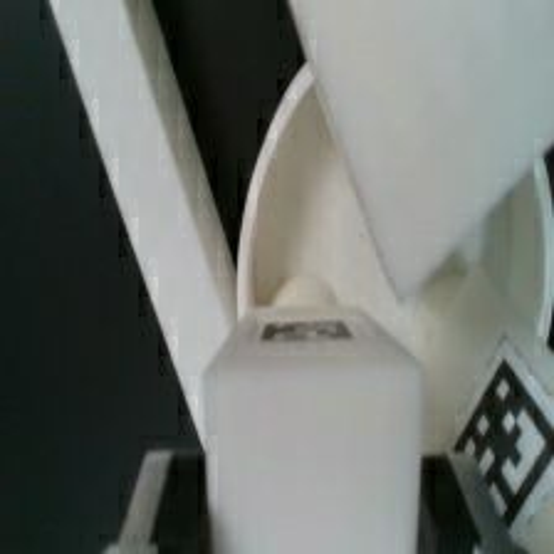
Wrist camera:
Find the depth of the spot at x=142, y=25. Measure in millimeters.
126mm
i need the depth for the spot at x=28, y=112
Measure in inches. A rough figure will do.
6in
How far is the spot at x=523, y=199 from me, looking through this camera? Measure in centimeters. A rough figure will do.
13cm
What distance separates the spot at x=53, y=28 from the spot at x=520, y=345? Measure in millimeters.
167mm
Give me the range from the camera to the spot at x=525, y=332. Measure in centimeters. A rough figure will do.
10cm
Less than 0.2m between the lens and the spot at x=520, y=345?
Yes
